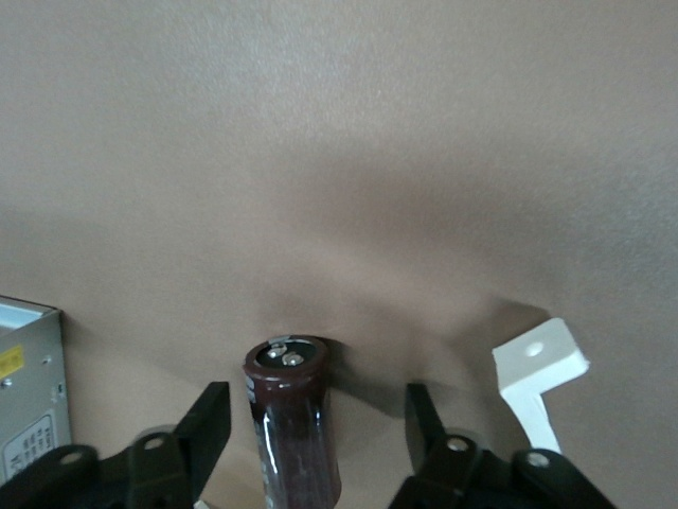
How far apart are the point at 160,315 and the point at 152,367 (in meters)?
0.026

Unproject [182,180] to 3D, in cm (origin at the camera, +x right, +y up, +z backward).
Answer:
(-5.8, 2.8, -14.8)

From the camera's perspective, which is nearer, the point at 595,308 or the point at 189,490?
the point at 189,490

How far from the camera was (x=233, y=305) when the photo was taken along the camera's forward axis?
159mm

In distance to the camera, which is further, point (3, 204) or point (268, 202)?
point (3, 204)

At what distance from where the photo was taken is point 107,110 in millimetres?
146

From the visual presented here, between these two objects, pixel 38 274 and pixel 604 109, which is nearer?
pixel 604 109

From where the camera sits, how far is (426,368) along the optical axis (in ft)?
0.497

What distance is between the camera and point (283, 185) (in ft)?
0.465

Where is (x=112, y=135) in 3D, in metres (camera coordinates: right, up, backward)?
(-0.083, 0.045, -0.148)

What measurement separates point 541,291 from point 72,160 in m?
0.176

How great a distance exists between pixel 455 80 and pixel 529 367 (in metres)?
0.090

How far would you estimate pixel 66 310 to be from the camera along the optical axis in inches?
6.89

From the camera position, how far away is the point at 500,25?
117 millimetres

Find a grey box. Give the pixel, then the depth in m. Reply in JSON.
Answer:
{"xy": [27, 398], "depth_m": 0.165}

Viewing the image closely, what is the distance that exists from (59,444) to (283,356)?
0.421 ft

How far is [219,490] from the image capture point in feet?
0.618

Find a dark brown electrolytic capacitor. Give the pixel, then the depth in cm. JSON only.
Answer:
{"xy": [290, 424], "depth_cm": 13.7}

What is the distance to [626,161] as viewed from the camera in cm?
12.1
